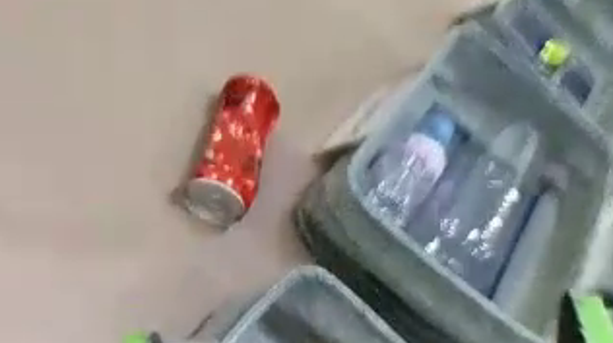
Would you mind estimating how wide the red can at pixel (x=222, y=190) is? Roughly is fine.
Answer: 4 centimetres
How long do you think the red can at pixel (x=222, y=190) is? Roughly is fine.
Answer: 12 centimetres
